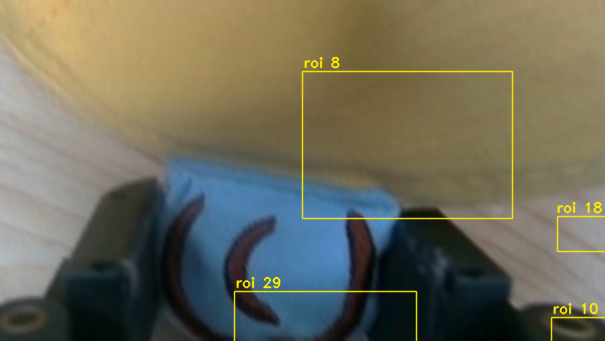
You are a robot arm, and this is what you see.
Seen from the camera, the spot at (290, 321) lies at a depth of 8.3cm.
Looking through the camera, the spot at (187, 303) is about 8.3cm away.
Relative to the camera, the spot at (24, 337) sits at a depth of 5.8cm.
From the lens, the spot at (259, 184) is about 8.2cm away.
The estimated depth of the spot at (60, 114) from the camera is 11.6cm.
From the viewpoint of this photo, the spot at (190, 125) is 9.0cm away.
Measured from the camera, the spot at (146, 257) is 7.5cm away.
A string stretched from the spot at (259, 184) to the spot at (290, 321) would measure 2.1cm.
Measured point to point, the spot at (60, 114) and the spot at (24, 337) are 6.9cm apart.
